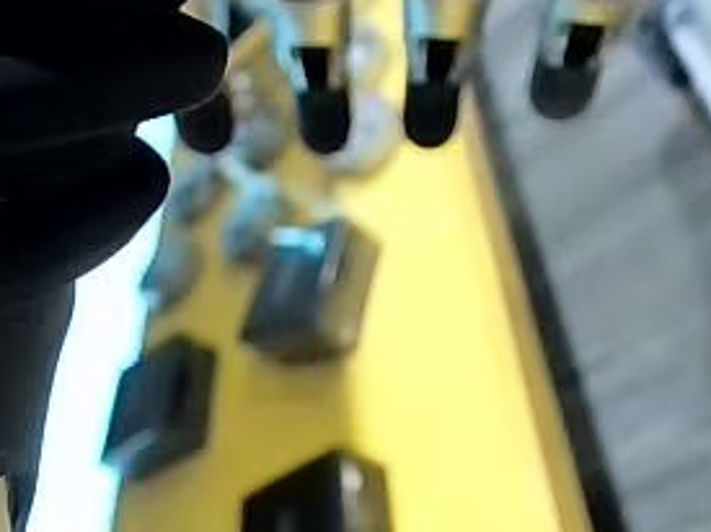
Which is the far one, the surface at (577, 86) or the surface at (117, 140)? The surface at (577, 86)
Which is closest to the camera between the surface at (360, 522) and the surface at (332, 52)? The surface at (332, 52)
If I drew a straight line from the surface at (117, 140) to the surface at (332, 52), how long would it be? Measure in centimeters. About 9.3 cm
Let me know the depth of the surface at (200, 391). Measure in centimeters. About 66.9 cm
